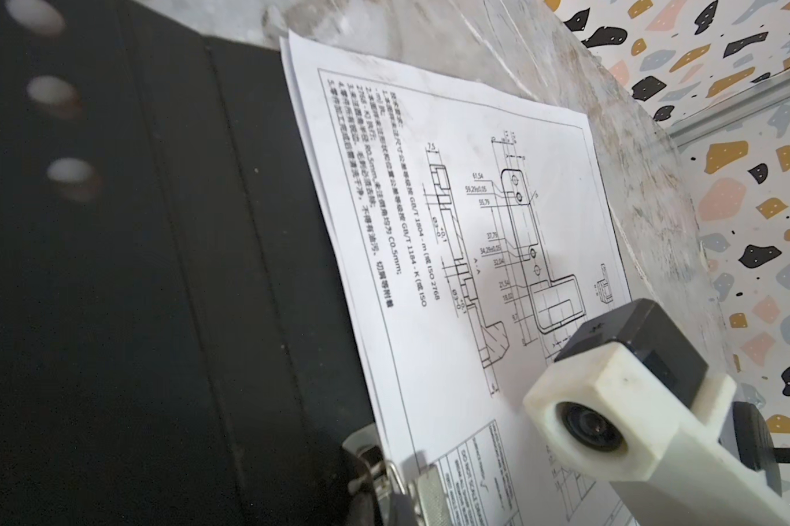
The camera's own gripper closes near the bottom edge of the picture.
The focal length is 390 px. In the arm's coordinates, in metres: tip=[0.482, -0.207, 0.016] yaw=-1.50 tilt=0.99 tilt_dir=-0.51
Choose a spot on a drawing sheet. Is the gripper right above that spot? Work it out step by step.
Drawing sheet: at (456, 172)
Spot straight below the gripper: (368, 520)
Gap right in the picture: about 0.044 m
Gap up in the picture: about 0.113 m
Picture right, in the arm's axes = (cos(yaw), sin(yaw)) = (cos(-1.50), sin(-1.50)) = (0.071, -0.997)
Picture up, in the arm's axes = (-sin(yaw), cos(yaw)) = (0.997, 0.071)
Move = gap right * picture right + gap up * picture up = 0.044 * (0.071, -0.997) + 0.113 * (0.997, 0.071) = (0.116, -0.036) m
Goal = tip + move = (0.482, -0.207) + (0.116, -0.036) = (0.598, -0.243) m
Distance to move = sqrt(0.116^2 + (-0.036)^2) = 0.121 m
Lined up (within 0.02 m)? 0.121 >= 0.02, so no
